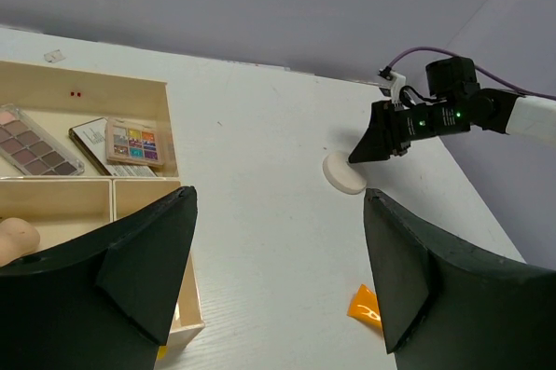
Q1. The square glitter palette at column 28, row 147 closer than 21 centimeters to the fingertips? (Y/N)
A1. N

